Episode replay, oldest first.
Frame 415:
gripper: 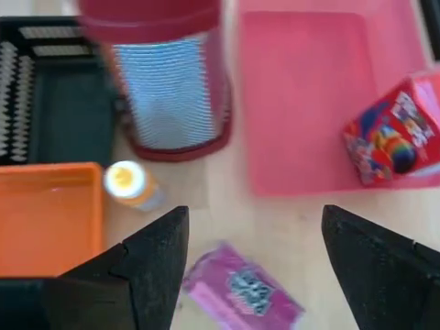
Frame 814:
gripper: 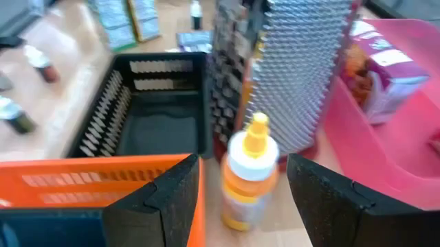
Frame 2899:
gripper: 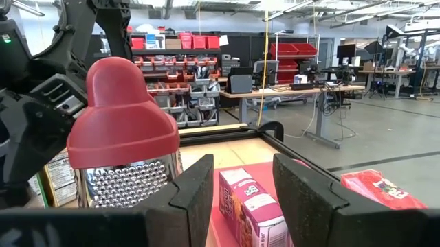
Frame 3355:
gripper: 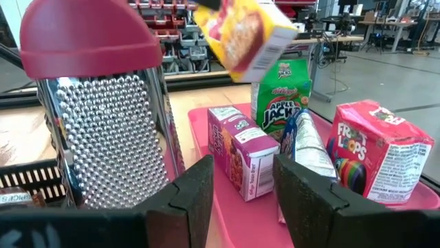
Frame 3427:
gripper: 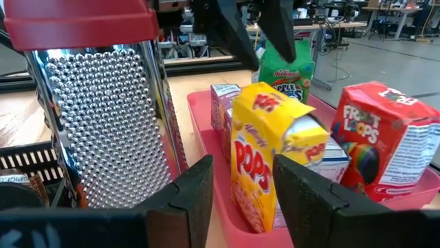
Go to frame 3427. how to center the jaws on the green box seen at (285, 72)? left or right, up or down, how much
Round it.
8 centimetres to the right, 2 centimetres up.
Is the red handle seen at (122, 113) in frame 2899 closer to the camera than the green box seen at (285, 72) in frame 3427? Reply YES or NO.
YES.
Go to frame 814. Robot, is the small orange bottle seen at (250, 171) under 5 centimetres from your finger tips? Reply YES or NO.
YES.
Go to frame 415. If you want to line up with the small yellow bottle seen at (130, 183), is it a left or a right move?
Left.
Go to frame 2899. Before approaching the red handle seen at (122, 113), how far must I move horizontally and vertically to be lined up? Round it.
8 centimetres to the left, 1 centimetre up.
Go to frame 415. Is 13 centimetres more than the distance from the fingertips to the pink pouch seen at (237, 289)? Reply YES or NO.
YES.
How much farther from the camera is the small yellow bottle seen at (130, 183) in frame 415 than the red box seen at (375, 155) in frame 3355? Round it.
4 centimetres.
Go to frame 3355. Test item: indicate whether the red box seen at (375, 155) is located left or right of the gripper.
Right.
